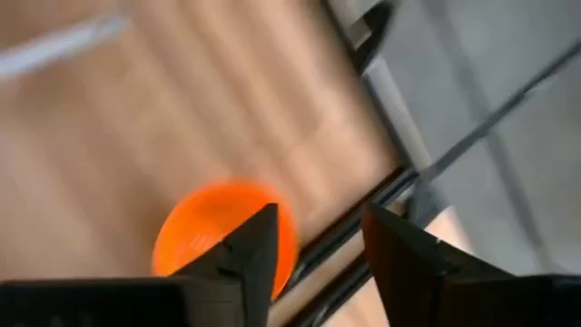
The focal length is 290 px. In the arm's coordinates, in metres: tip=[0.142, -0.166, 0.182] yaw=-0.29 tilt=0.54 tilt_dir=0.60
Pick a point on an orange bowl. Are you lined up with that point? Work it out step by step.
Orange bowl: pixel (219, 207)
Going straight down, the gripper lands at: (240, 191)
Gap right in the picture: about -0.020 m
Gap up in the picture: about -0.014 m
Picture right, in the arm's axes = (cos(yaw), sin(yaw)) = (cos(-0.29), sin(-0.29)) = (0.958, -0.286)
Picture up, in the arm's axes = (-sin(yaw), cos(yaw)) = (0.286, 0.958)
Move = gap right * picture right + gap up * picture up = -0.020 * (0.958, -0.286) + (-0.014) * (0.286, 0.958) = (-0.023, -0.008) m
Target = tip + move = (0.142, -0.166) + (-0.023, -0.008) = (0.119, -0.174) m
Length of the move = sqrt((-0.023)^2 + (-0.008)^2) = 0.024 m
Lined up (within 0.02 m)? 0.024 >= 0.02, so no
